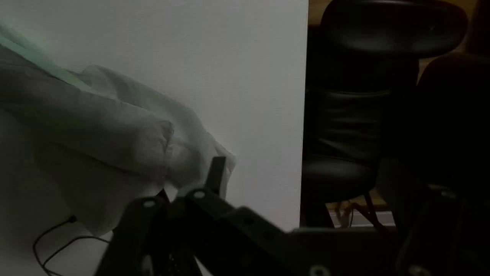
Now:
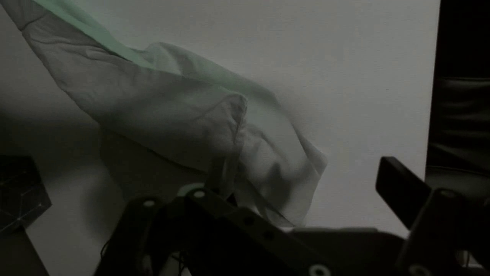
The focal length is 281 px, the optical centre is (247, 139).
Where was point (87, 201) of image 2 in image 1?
[20, 201]
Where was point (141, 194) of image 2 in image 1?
[82, 193]
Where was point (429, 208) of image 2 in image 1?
on the gripper
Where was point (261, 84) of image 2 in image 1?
[185, 103]
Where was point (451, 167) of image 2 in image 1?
[332, 156]
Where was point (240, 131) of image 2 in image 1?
[169, 145]
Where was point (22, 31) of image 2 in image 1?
out of view
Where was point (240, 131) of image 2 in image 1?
[169, 146]
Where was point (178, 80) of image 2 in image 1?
[117, 105]
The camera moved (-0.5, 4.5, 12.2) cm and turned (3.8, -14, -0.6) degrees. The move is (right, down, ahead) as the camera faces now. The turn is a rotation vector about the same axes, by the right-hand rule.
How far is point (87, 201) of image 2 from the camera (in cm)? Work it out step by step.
Same point in image 1: (20, 201)
Lens distortion: small
With the camera's turn undone = (20, 201) rotated by (-3.8, 14, 0.6) degrees = (113, 209)
Disparity in x = 113 − 87 = 26 px
Pixels from centre = 113 − 247 = -134 px
Depth = (focal length × move right − pixels from centre × move ahead) ÷ disparity = (281 × (-0.5) − (-134) × 12.2) ÷ 26 = (-140.5 − (-1634.8)) ÷ 26 = 1494.3 ÷ 26 = 57.5 cm
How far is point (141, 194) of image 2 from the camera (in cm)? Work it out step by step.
Same point in image 1: (82, 193)
Lens distortion: small
With the camera's turn undone = (82, 193) rotated by (-3.8, 14, 0.6) degrees = (162, 205)
Disparity in x = 162 − 141 = 21 px
Pixels from centre = 162 − 247 = -85 px
Depth = (focal length × move right − pixels from centre × move ahead) ÷ disparity = (281 × (-0.5) − (-85) × 12.2) ÷ 21 = (-140.5 − (-1037)) ÷ 21 = 896.5 ÷ 21 = 42.7 cm
